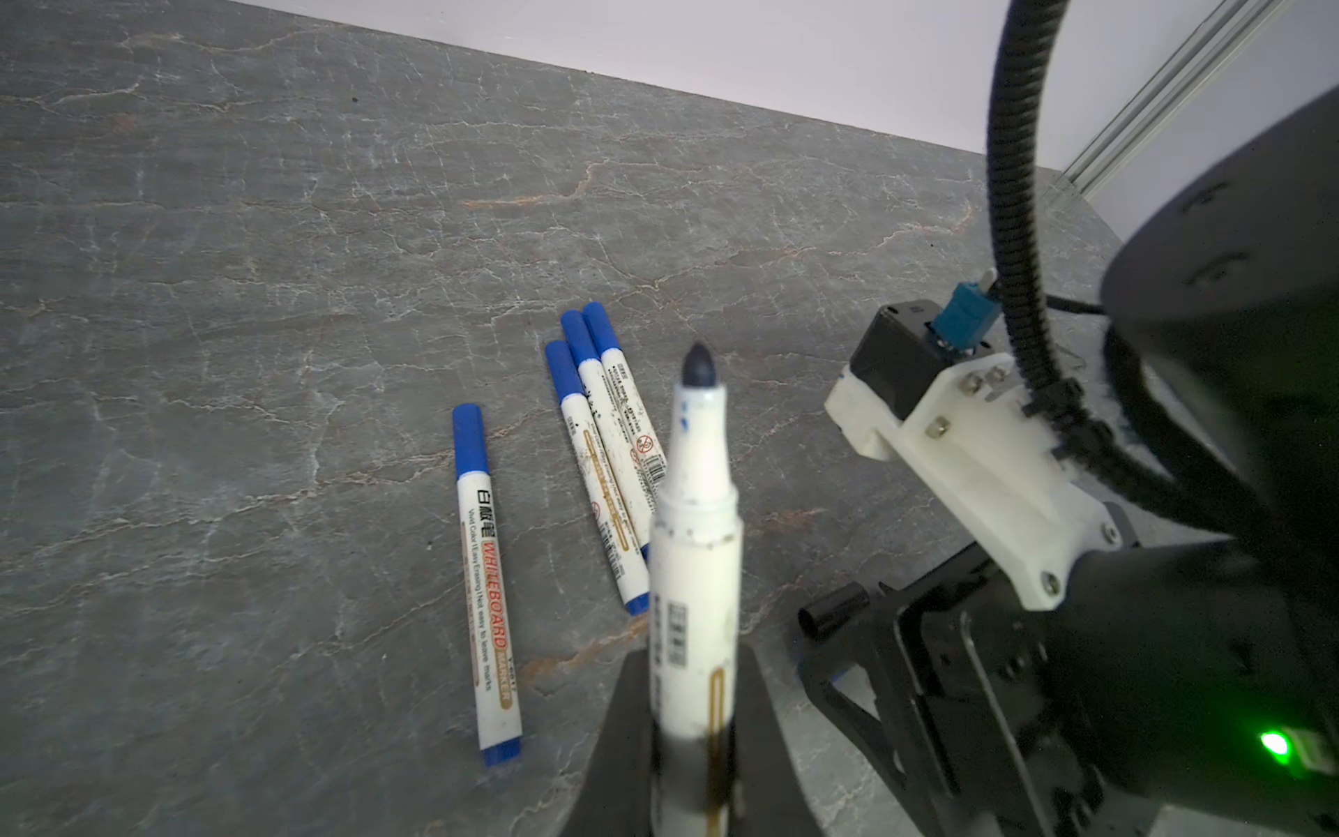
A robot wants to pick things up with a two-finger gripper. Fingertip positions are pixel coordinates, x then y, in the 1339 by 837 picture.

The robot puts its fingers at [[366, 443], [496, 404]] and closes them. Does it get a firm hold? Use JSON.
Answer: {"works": false, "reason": "off_balance"}

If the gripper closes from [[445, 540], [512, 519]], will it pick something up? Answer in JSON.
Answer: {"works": true}

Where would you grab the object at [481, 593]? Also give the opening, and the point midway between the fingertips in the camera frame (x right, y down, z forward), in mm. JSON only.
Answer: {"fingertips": [[437, 572], [527, 550]], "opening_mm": 35, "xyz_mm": [-82, 59, 198]}

